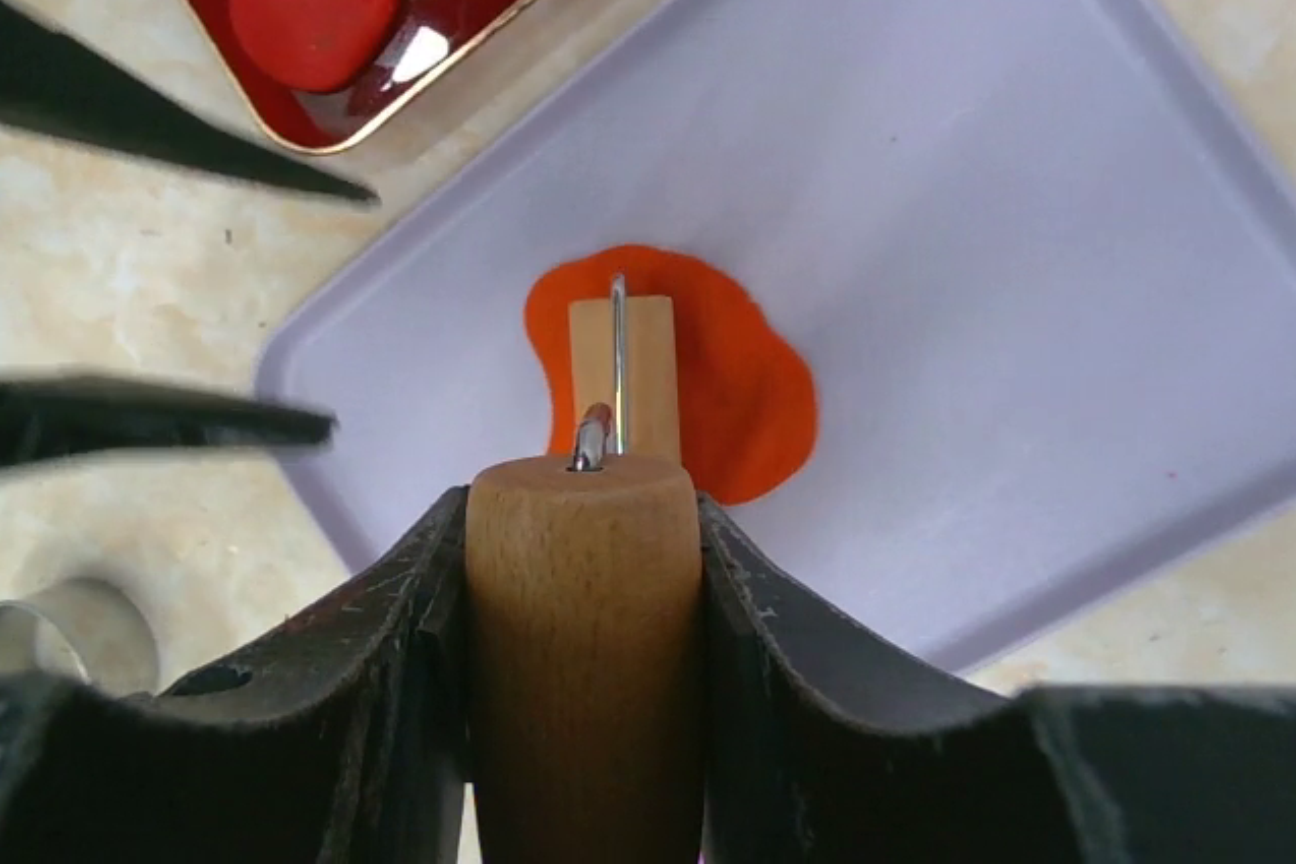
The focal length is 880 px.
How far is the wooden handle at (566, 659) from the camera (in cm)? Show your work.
True span ≈ 2.8 cm
Edge pixels: (471, 661), (701, 658)
Span in pixels = √((701 − 471)² + (661 − 658)²) = 230 px
Depth = focal length × true span ÷ span in pixels = 880 × 2.8 ÷ 230 = 10.7 cm
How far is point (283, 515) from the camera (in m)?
0.339
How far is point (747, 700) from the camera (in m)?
0.082
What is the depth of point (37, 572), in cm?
37.5
